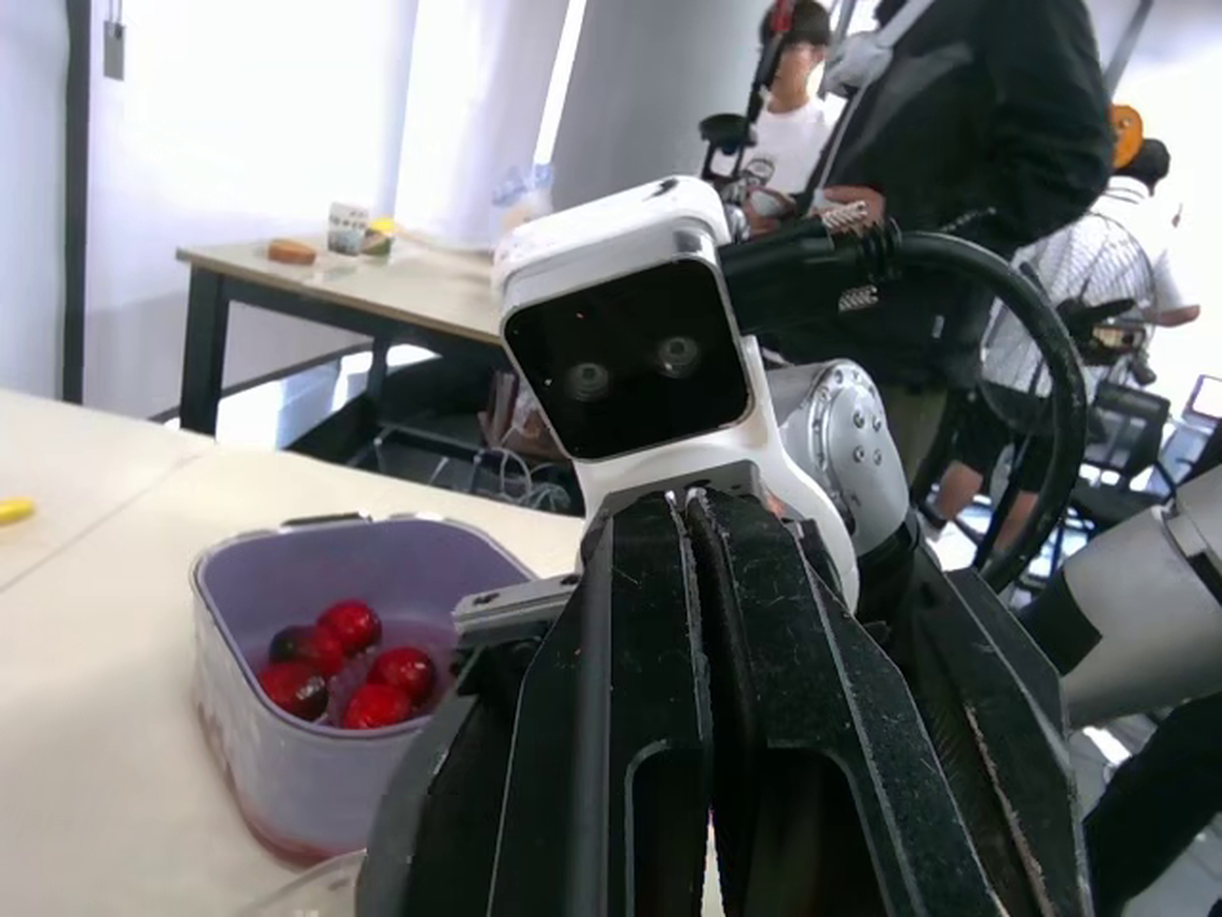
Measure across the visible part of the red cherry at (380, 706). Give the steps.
Actual size ≈ 2.8 cm
Edge pixels: (348, 706), (411, 706)
Size in the image = 411 − 348 = 63 px
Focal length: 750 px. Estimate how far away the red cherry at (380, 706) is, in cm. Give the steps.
Depth = focal length × actual size / size in the image = 750 × 2.8 / 63 = 33.3 cm
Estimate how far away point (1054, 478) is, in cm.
15.6
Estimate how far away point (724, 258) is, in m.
0.134
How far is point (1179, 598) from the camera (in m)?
0.259
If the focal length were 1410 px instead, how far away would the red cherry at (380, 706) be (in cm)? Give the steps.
Depth = focal length × actual size / size in the image = 1410 × 2.8 / 63 = 62.7 cm
